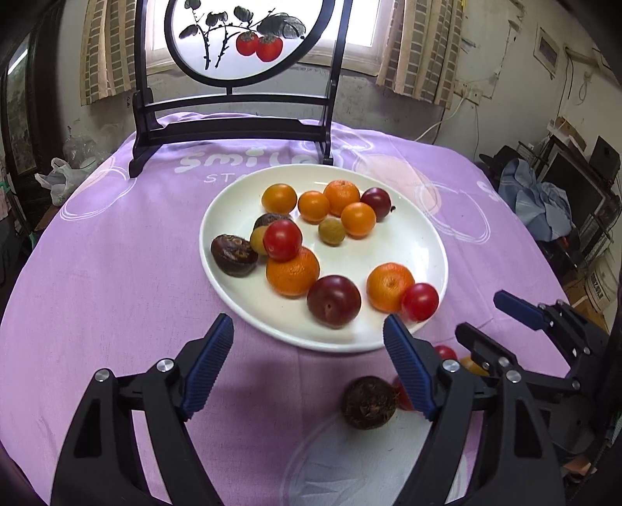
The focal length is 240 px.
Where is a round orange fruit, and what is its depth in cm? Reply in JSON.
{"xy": [389, 280], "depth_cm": 18.8}
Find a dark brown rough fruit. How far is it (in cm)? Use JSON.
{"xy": [368, 403], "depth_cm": 13.9}
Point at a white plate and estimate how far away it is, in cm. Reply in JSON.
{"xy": [404, 238], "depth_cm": 27.5}
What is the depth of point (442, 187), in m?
0.378
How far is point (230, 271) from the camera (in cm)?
19.6
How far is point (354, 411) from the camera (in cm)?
13.7
